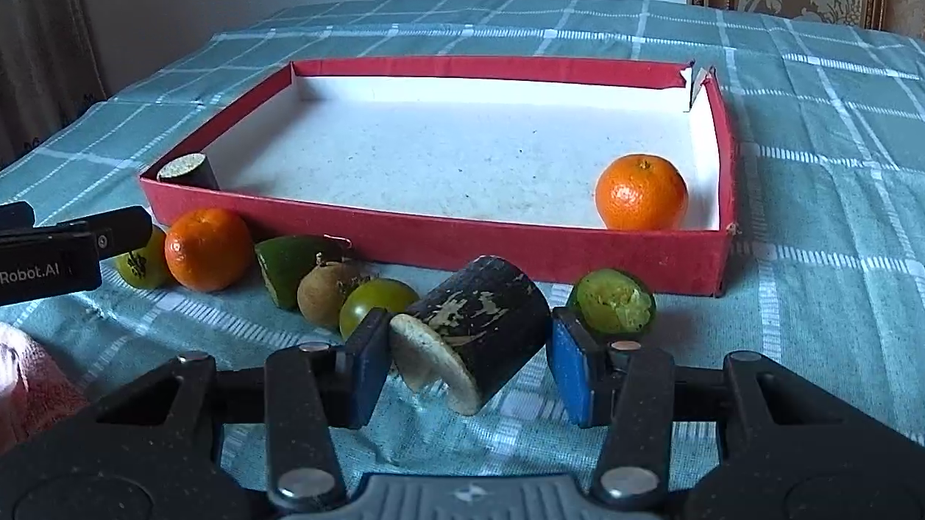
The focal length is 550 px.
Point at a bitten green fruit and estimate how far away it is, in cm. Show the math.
Location: (614, 303)
Opposite edges: (567, 304), (654, 302)
Apparent size = √((654 - 567)² + (304 - 302)²) = 87 px
Physical size ≈ 3.1 cm
Depth = focal length · physical size / apparent size = 550 · 3.1 / 87 = 19.6 cm
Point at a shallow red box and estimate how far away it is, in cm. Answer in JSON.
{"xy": [459, 232], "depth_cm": 23.1}
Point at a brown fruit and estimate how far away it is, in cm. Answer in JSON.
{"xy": [327, 292], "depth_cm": 20.9}
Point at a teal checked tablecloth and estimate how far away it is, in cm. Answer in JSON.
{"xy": [880, 214], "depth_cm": 24.5}
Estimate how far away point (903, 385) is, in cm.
15.4
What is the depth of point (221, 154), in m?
0.352
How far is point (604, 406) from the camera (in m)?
0.091
